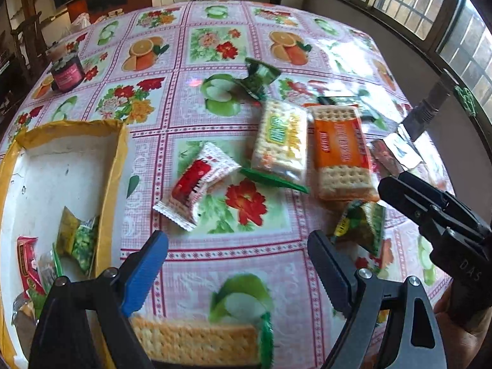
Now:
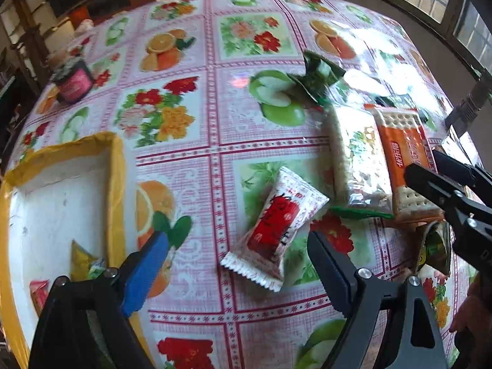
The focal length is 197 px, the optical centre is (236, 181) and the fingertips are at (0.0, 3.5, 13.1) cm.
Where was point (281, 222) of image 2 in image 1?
[196, 176]
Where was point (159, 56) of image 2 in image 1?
[138, 58]
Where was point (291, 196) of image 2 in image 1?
[208, 161]
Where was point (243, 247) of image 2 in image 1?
[169, 196]
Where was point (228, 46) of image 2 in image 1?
[194, 53]
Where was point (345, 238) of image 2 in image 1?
[259, 202]
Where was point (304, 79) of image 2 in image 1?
[245, 81]
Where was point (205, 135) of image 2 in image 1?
[159, 120]
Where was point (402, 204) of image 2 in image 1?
[324, 181]
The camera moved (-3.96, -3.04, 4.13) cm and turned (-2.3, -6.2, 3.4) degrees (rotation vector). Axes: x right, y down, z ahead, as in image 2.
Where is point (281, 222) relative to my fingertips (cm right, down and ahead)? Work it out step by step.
Match in image 1: (196, 176)
Lens distortion: small
Corrected for the turn = (196, 176) rotated by (2.3, 6.2, -3.4) degrees = (217, 170)
Parallax in x = 217 - 281 = -64 px
Pixels from centre = 217 - 236 = -19 px
Depth = (focal length * move right - pixels from centre * move ahead) / parallax = (197 * (-3.96) - (-19) * 4.13) / (-64) = (-780.12 - (-78.47)) / (-64) = -701.65 / (-64) = 11.0 cm
Right of the camera = (x - centre x) * depth / focal length = (281 - 236) * 11.0 / 197 = 2.5 cm
Down from the camera = (y - centre y) * depth / focal length = (222 - 181) * 11.0 / 197 = 2.3 cm
Offset = (right, down, depth) - fingertips = (2.5, 2.3, 11.0) - (0.0, 3.5, 13.1) = (2.5, -1.2, -2.1) cm
Between the fingers? maybe
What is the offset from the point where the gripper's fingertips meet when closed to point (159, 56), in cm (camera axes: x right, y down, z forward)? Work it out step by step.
Match in image 1: (138, 58)
Lens distortion: too large to triangulate
Depth by eye ~ 21.0 cm
Right of the camera ~ -10.4 cm
Down from the camera ~ -16.8 cm
Offset = (right, down, depth) - fingertips = (-10.4, -16.8, 21.0) - (0.0, 3.5, 13.1) = (-10.4, -20.3, 7.9) cm
Between the fingers? no
